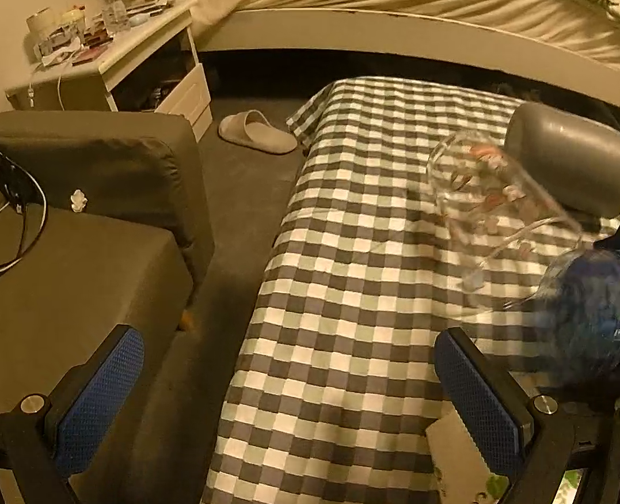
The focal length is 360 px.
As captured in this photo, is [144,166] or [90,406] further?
[144,166]

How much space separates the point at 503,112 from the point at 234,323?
632 millimetres

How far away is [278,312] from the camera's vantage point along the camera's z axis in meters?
0.193

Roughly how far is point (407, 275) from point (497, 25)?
1.041 metres

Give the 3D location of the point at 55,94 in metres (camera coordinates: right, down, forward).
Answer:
(-0.569, -0.346, 0.586)

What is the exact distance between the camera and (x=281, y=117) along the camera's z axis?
1.145 metres

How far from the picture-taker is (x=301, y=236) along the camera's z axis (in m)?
0.222

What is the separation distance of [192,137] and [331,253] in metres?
0.363

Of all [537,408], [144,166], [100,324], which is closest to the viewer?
[537,408]

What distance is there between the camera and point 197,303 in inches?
29.75

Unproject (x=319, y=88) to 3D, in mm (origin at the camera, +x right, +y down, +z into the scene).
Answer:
(41, -617, 1244)

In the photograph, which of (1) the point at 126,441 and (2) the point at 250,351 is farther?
(1) the point at 126,441

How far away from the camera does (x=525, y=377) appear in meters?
0.162

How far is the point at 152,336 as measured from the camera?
49.5 centimetres

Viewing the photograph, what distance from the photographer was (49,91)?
0.582 m

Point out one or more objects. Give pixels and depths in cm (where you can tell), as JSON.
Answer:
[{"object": "slipper", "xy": [255, 131], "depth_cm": 107.4}, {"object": "blue cup", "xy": [582, 318], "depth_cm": 13.3}, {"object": "checked tablecloth", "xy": [346, 410], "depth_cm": 16.2}, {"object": "white paper cup", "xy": [462, 485]}, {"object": "grey sofa", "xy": [14, 272], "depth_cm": 45.0}, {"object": "nightstand", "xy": [117, 65], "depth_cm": 61.2}]

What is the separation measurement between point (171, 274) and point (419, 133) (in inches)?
16.93

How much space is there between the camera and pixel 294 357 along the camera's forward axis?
0.586 feet
